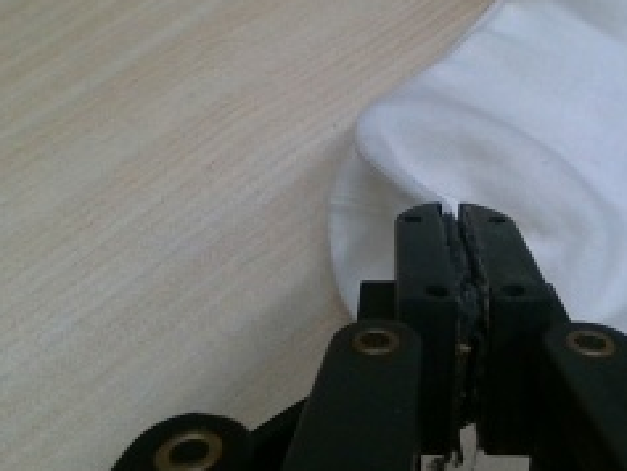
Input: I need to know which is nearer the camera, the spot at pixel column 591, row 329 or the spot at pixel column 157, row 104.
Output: The spot at pixel column 591, row 329
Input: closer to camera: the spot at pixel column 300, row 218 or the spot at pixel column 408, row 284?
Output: The spot at pixel column 408, row 284
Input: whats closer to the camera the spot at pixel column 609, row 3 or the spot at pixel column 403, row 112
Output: The spot at pixel column 403, row 112
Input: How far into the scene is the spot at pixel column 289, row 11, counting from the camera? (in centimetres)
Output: 16.2 cm
